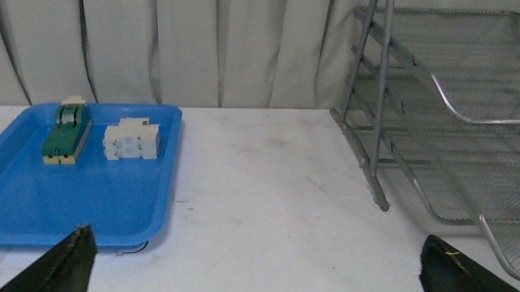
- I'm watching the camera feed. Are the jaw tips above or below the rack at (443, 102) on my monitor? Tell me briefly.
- In the shot, the jaw tips are below the rack at (443, 102).
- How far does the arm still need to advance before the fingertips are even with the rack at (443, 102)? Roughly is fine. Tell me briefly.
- Around 0.28 m forward.
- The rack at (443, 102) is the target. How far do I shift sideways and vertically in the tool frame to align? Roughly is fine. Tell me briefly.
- Shift 0.21 m right and 0.09 m down.
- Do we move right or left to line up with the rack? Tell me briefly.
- It's right for the rack.
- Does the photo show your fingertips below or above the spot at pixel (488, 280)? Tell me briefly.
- In the photo, the fingertips are above the spot at pixel (488, 280).
